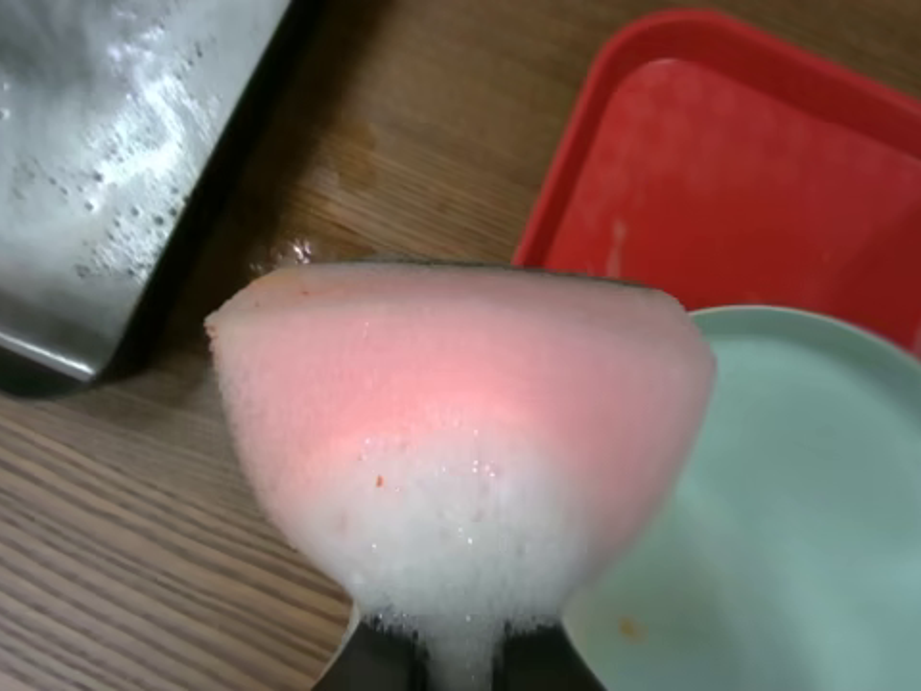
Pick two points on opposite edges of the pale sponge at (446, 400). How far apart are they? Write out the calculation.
Real size: about 5.0 cm
Endpoints: (302, 549), (567, 277)
Size in the image = sqrt((567 - 302)^2 + (549 - 277)^2) = 380 px
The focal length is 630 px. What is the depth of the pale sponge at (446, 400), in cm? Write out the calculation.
Distance = focal length * real size / size in the image = 630 * 5.0 / 380 = 8.3 cm
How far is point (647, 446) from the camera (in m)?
0.083
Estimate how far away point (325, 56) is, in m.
0.263
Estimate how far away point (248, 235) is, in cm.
25.0
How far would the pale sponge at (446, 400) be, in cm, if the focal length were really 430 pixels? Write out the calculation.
Distance = focal length * real size / size in the image = 430 * 5.0 / 380 = 5.7 cm
